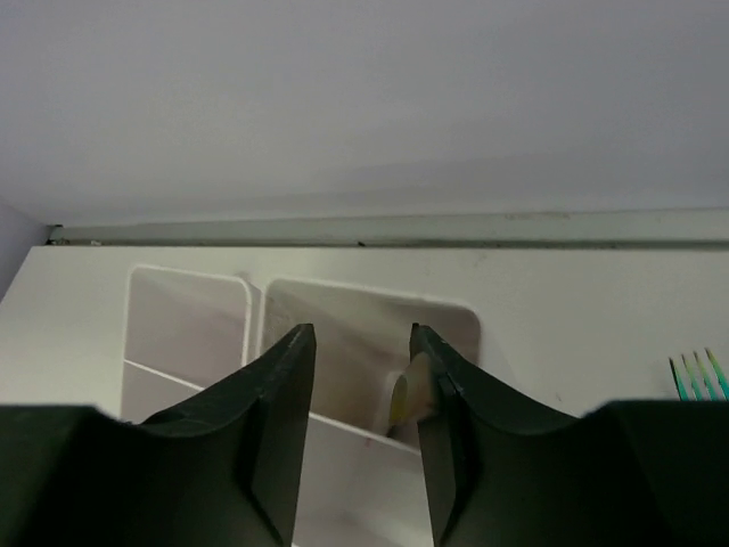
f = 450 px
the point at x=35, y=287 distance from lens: 54.9 centimeters
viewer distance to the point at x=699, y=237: 24.8 centimeters
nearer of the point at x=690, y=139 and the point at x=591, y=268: the point at x=690, y=139
